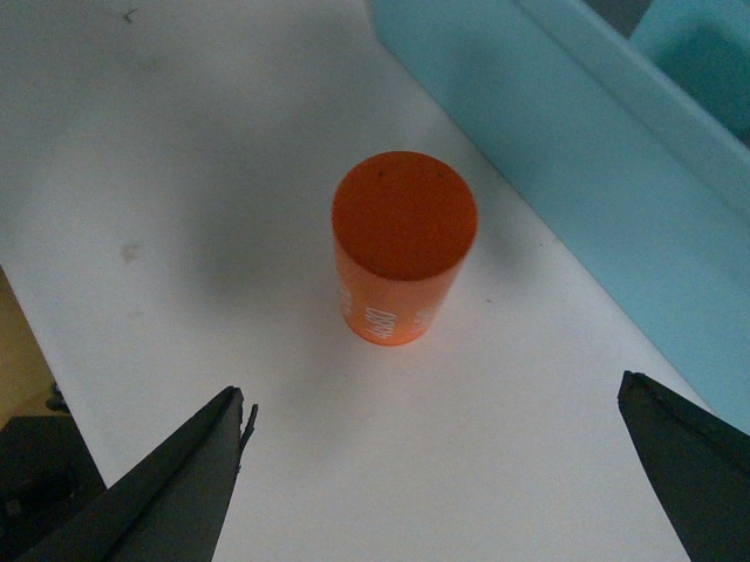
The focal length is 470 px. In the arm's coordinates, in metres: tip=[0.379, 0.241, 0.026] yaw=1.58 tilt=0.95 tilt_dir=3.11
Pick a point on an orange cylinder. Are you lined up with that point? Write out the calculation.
Orange cylinder: pixel (404, 219)
Where the gripper would land, going straight down: (374, 444)
Error right in the picture ≈ 0.002 m
Error up in the picture ≈ 0.057 m
Picture right, in the arm's axes = (cos(yaw), sin(yaw)) = (cos(1.58), sin(1.58)) = (-0.009, 1.000)
Picture up, in the arm's axes = (-sin(yaw), cos(yaw)) = (-1.000, -0.009)
Move = error right × picture right + error up × picture up = 0.002 × (-0.009, 1.000) + 0.057 × (-1.000, -0.009) = (-0.057, 0.001) m
Goal = tip + move = (0.379, 0.241) + (-0.057, 0.001) = (0.322, 0.242) m
Distance to move = √((-0.057)² + 0.001²) = 0.057 m
Lined up (within 0.02 m)? 0.057 ≥ 0.02, so no
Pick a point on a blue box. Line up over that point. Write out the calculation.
Blue box: pixel (618, 158)
Where the gripper would land, going straight down: (374, 444)
Error right in the picture ≈ 0.076 m
Error up in the picture ≈ 0.087 m
Picture right, in the arm's axes = (cos(yaw), sin(yaw)) = (cos(1.58), sin(1.58)) = (-0.009, 1.000)
Picture up, in the arm's axes = (-sin(yaw), cos(yaw)) = (-1.000, -0.009)
Move = error right × picture right + error up × picture up = 0.076 × (-0.009, 1.000) + 0.087 × (-1.000, -0.009) = (-0.088, 0.075) m
Goal = tip + move = (0.379, 0.241) + (-0.088, 0.075) = (0.291, 0.316) m
Distance to move = √((-0.088)² + 0.075²) = 0.116 m
Lined up before the move (within 0.02 m)? 0.116 ≥ 0.02, so no
